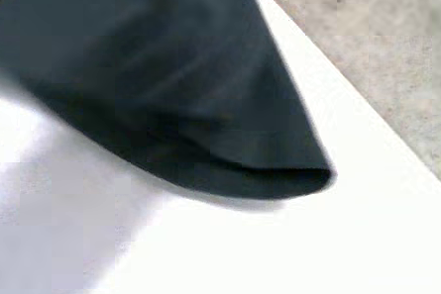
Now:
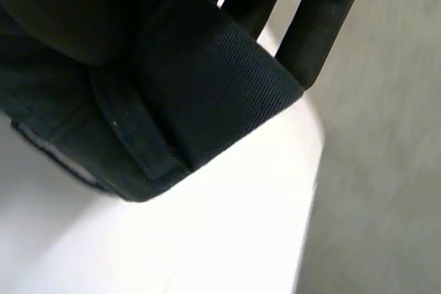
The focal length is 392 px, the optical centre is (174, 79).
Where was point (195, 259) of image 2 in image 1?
out of view
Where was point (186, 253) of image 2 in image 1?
out of view
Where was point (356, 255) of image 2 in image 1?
out of view
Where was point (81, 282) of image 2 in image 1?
out of view
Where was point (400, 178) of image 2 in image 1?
out of view
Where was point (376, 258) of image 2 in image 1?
out of view
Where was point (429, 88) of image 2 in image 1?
out of view
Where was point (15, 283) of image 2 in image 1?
out of view
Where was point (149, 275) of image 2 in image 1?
out of view
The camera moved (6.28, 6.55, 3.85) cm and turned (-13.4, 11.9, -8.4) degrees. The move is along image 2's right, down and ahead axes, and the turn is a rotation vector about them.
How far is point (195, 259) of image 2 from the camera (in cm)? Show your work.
Same point in image 1: out of view, so can't triangulate
Depth by eye: about 28.1 cm
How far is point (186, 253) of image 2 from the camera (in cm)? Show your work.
Same point in image 1: out of view, so can't triangulate
Depth by eye: about 27.6 cm
